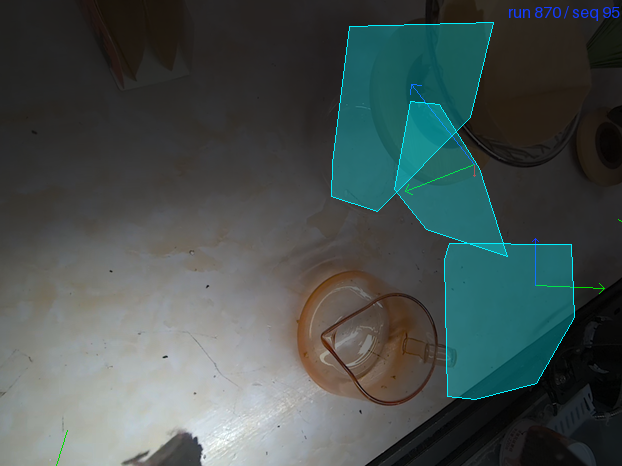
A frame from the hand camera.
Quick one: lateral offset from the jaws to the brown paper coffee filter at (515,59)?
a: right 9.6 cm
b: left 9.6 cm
a
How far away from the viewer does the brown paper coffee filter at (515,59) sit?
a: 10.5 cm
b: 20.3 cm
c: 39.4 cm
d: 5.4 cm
b
